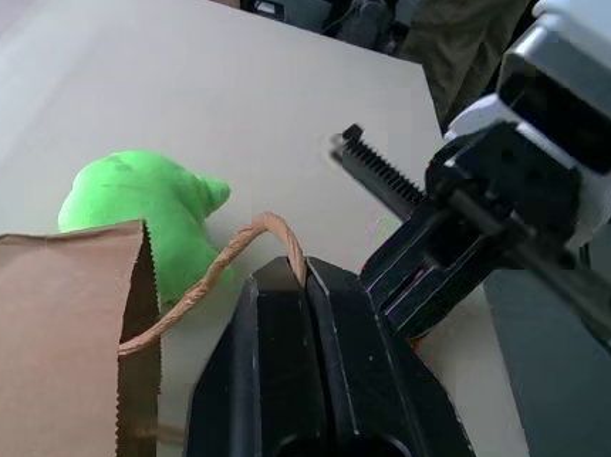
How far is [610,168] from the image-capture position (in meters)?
0.195

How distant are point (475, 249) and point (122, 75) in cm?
33.4

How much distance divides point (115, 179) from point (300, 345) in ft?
0.737

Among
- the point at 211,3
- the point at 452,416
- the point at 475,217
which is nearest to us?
the point at 452,416

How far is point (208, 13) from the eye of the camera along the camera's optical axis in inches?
22.18

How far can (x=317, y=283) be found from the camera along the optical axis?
0.080m

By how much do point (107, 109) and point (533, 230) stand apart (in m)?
0.311

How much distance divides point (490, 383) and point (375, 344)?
0.883ft

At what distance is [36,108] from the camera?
1.202ft

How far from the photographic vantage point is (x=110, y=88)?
40.9 centimetres

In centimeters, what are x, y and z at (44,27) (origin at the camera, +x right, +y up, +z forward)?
(-21.4, 16.6, 44.3)

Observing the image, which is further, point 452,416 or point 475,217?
point 475,217

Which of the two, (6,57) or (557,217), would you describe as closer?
(557,217)

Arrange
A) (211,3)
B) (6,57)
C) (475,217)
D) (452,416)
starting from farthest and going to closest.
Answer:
(211,3), (6,57), (475,217), (452,416)

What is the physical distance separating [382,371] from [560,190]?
146 millimetres

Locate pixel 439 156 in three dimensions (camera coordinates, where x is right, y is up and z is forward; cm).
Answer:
(4.6, 2.5, 19.8)

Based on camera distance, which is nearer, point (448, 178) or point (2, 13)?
point (448, 178)

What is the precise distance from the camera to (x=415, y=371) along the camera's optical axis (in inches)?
2.68

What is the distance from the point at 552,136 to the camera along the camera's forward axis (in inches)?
7.90

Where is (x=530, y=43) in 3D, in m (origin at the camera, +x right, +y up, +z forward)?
(0.070, 0.058, 0.184)

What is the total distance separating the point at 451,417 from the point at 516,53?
156 millimetres

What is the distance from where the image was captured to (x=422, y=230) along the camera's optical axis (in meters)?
0.190

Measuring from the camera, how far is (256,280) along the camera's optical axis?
3.16 inches
